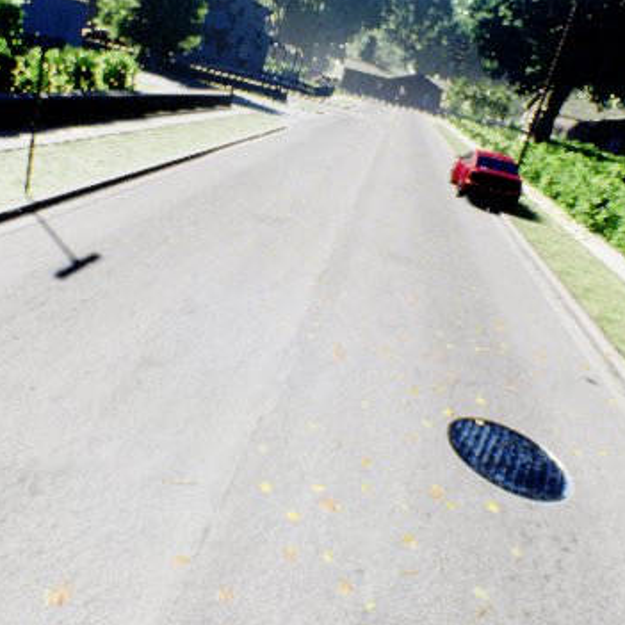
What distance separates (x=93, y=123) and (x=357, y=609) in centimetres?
1447

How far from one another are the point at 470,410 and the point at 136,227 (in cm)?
552

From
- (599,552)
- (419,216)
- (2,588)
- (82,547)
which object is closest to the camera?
(2,588)

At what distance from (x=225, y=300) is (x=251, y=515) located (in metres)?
3.43

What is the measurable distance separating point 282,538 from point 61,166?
876 cm

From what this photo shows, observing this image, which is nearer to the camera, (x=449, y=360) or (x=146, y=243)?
(x=449, y=360)

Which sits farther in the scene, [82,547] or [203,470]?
[203,470]

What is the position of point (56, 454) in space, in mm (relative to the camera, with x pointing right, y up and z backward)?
(-1828, -980, -4122)

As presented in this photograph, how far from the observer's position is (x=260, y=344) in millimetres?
6391

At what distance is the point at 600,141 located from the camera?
62.2 meters

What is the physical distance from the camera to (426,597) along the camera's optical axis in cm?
402

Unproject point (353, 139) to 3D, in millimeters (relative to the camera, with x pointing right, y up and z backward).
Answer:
(2058, 8942, -28335)

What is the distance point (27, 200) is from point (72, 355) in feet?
13.6

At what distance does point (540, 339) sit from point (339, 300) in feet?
10.5

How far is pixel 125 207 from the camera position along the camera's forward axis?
371 inches

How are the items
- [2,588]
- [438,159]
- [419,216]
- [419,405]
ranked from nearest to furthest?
[2,588] < [419,405] < [419,216] < [438,159]

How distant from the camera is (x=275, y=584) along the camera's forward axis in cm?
375

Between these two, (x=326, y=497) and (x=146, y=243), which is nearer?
(x=326, y=497)

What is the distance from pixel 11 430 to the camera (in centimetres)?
420

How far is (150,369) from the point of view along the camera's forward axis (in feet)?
17.6

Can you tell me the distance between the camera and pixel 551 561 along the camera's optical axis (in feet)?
15.3

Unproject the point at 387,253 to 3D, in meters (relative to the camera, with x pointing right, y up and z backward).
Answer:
(1.41, 1.19, -10.98)

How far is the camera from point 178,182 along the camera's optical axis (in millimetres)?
11852
